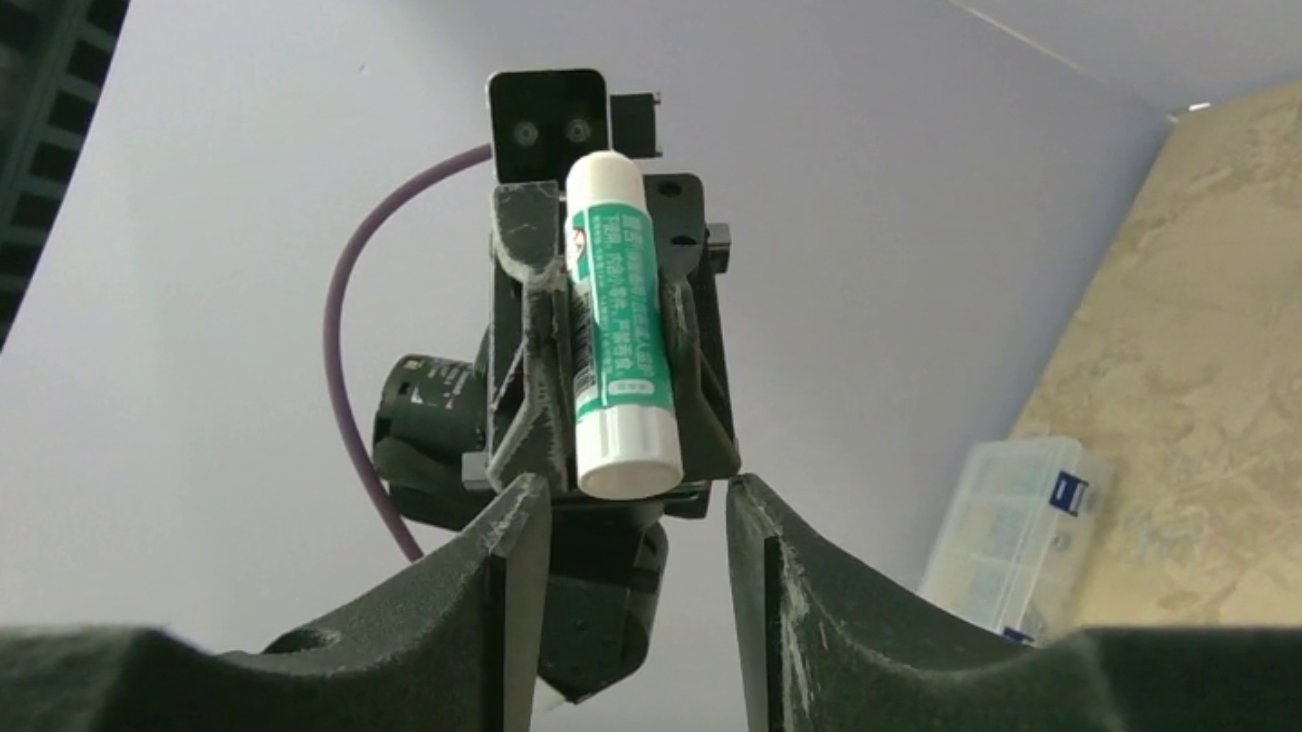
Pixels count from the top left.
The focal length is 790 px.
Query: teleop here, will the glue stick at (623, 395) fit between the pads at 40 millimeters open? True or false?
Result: True.
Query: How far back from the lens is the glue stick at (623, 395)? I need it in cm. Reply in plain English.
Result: The glue stick at (623, 395) lies at roughly 14.4 centimeters from the camera.
